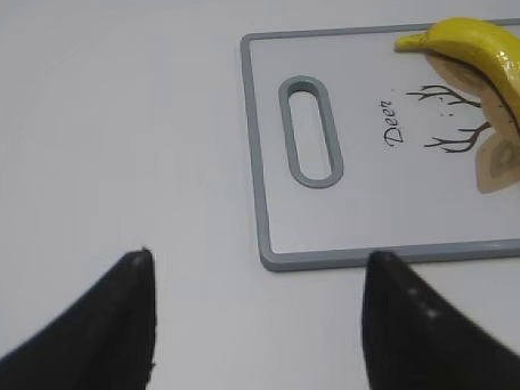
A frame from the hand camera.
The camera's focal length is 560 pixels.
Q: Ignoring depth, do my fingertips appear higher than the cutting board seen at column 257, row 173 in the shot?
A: nope
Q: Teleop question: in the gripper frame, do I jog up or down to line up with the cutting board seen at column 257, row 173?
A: down
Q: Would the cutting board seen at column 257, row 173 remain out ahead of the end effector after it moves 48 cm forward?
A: nope
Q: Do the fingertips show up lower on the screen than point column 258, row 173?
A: yep
